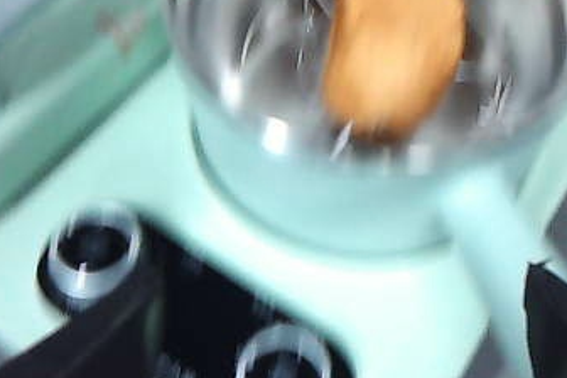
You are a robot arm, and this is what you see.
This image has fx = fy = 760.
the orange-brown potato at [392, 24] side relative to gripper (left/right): right
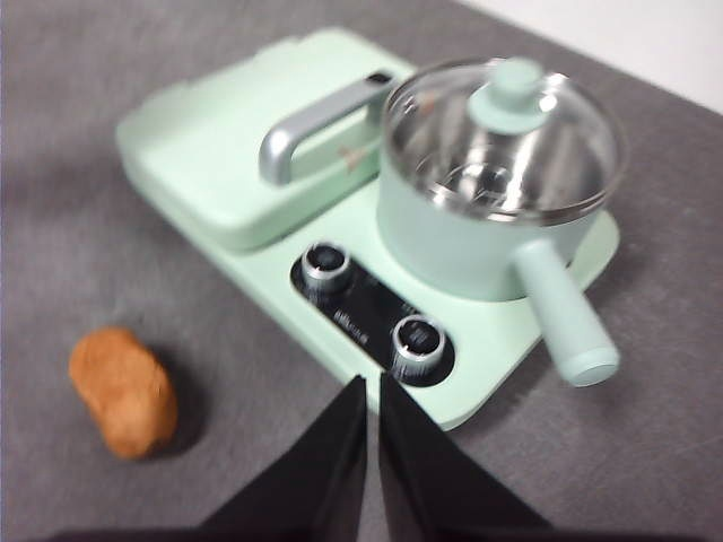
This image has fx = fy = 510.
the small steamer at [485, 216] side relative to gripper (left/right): right
